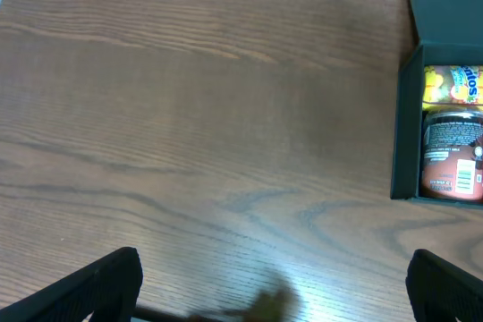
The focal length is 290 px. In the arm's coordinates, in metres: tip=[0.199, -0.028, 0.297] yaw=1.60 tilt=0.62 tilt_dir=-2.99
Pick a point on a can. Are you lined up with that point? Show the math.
Can: pixel (454, 135)
Going straight down, the gripper lands at: (289, 221)
Error right in the picture: about 0.190 m
Error up in the picture: about 0.102 m
Picture right, in the arm's axes = (cos(yaw), sin(yaw)) = (cos(1.60), sin(1.60)) = (-0.029, 1.000)
Picture up, in the arm's axes = (-sin(yaw), cos(yaw)) = (-1.000, -0.029)
Move = error right * picture right + error up * picture up = 0.190 * (-0.029, 1.000) + 0.102 * (-1.000, -0.029) = (-0.108, 0.187) m
Goal = tip + move = (0.199, -0.028) + (-0.108, 0.187) = (0.091, 0.159) m
Distance to move = sqrt((-0.108)^2 + 0.187^2) = 0.216 m
Lined up (within 0.02 m)? 0.216 >= 0.02, so no
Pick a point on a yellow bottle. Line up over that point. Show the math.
Yellow bottle: pixel (459, 85)
Going straight down, the gripper lands at: (289, 221)
Error right in the picture: about 0.205 m
Error up in the picture: about 0.166 m
Picture right, in the arm's axes = (cos(yaw), sin(yaw)) = (cos(1.60), sin(1.60)) = (-0.029, 1.000)
Picture up, in the arm's axes = (-sin(yaw), cos(yaw)) = (-1.000, -0.029)
Move = error right * picture right + error up * picture up = 0.205 * (-0.029, 1.000) + 0.166 * (-1.000, -0.029) = (-0.172, 0.200) m
Goal = tip + move = (0.199, -0.028) + (-0.172, 0.200) = (0.027, 0.172) m
Distance to move = sqrt((-0.172)^2 + 0.200^2) = 0.264 m
Lined up to begin with (within 0.02 m)? 0.264 >= 0.02, so no
